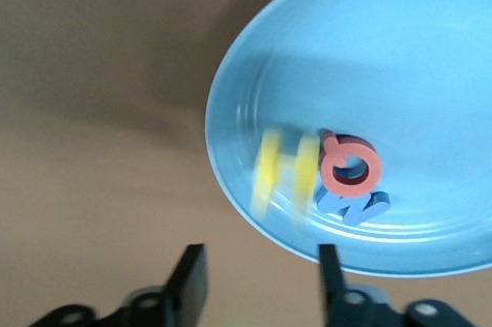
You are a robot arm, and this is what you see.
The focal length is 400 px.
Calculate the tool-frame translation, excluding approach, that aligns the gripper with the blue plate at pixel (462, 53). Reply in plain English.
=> In the gripper frame, pointing the fingers straight at the blue plate at pixel (462, 53) calls for a shift of 3.4 inches to the right and 3.4 inches up.
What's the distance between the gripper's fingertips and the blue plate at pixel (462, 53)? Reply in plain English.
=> The blue plate at pixel (462, 53) lies roughly 4.8 inches from the fingertips.
